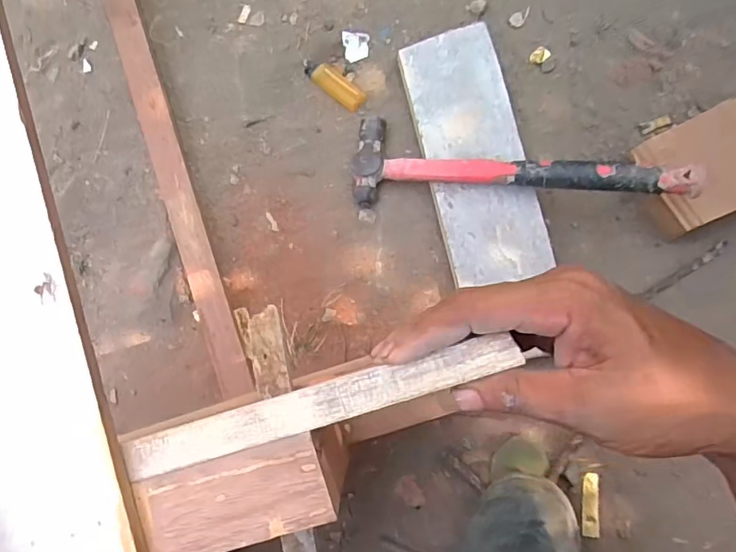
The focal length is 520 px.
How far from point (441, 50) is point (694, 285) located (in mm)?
349

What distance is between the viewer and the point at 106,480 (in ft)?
0.794

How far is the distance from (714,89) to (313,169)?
41.9 centimetres

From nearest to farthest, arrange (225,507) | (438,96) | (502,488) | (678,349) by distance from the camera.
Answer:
(678,349) < (225,507) < (502,488) < (438,96)

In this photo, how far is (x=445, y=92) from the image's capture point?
1.849 feet

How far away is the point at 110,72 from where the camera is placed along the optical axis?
584mm

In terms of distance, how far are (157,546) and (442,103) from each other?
1.588 ft

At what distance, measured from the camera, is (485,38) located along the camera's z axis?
56.5cm

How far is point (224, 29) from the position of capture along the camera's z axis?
23.50 inches

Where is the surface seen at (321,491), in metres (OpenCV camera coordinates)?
(-0.024, 0.108, 0.257)

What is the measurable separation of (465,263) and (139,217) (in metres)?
0.369

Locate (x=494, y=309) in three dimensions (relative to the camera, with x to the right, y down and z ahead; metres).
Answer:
(0.056, 0.015, 0.246)

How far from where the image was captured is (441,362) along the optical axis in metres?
0.261

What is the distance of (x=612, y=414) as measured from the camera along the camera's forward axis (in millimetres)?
233

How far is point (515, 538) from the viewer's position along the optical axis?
19.66 inches

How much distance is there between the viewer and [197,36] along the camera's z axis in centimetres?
59.8

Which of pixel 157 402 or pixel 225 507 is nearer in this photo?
pixel 225 507

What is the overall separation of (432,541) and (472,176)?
0.365 meters

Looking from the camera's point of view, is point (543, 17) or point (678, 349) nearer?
point (678, 349)

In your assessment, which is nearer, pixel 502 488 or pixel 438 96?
pixel 502 488

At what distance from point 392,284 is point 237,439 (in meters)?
0.333

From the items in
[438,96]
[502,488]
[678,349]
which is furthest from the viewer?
[438,96]

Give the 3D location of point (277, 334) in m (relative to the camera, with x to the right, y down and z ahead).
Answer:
(-0.072, 0.045, 0.396)
